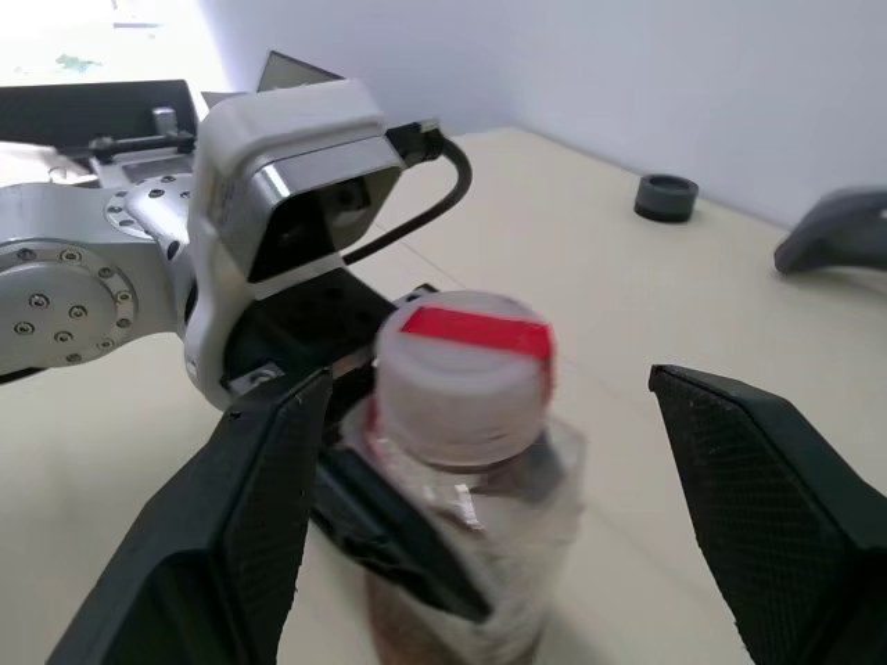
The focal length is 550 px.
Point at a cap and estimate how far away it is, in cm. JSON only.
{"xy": [463, 373], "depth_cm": 10.9}
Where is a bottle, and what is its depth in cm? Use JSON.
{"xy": [458, 428], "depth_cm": 11.0}
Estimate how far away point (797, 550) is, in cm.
6.4
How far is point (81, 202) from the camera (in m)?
0.211
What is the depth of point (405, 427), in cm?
11.5
